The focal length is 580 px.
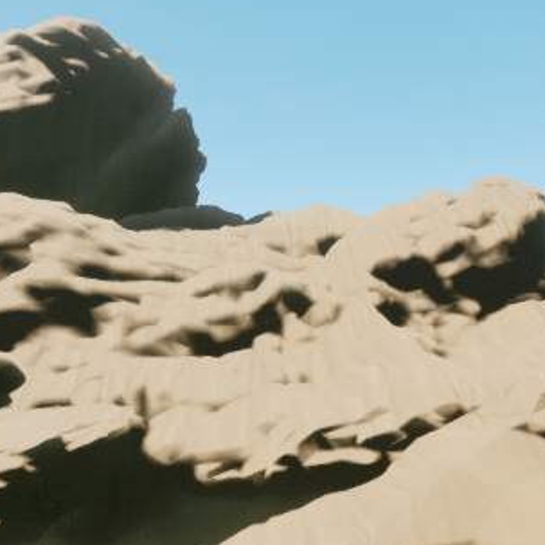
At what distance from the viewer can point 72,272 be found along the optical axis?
32944mm

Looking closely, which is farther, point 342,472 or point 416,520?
point 342,472

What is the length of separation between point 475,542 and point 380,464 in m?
5.20

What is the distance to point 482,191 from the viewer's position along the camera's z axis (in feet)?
128

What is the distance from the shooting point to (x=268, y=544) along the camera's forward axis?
19.5 m

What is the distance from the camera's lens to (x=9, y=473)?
20143 millimetres

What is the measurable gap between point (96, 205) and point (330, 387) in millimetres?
46254

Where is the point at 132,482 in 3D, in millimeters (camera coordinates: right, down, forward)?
(-5080, 7808, 23837)

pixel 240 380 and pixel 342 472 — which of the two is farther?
pixel 240 380

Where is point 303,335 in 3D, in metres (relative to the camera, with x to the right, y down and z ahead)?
(1.70, 3.00, 29.21)

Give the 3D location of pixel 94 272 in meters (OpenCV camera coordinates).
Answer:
(-9.54, -0.21, 33.67)

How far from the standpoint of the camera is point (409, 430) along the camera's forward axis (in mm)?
20441

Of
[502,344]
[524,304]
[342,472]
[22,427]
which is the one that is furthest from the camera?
[524,304]

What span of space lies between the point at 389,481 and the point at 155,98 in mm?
58239

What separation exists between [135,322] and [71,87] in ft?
112

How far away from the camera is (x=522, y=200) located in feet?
119

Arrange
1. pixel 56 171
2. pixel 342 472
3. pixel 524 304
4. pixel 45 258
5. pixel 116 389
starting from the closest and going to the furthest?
pixel 342 472 → pixel 116 389 → pixel 524 304 → pixel 45 258 → pixel 56 171

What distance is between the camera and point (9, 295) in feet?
104

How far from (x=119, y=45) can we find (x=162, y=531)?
179 ft

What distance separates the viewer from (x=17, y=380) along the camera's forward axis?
38.0 ft

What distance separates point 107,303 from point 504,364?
2012cm

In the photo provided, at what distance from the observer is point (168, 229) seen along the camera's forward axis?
1909 inches

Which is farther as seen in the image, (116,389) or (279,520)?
(116,389)
